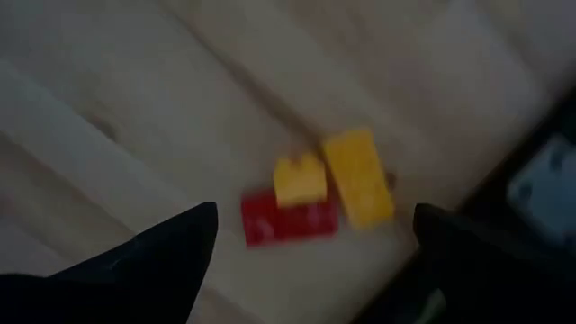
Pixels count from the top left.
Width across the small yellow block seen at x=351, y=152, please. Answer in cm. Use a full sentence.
For the small yellow block seen at x=351, y=152, the width is 3.2cm.

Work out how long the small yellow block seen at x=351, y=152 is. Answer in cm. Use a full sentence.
The maximum extent of the small yellow block seen at x=351, y=152 is roughly 6.6cm.

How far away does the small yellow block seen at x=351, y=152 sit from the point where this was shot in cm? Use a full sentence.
Looking through the camera, the small yellow block seen at x=351, y=152 is about 19.2cm away.

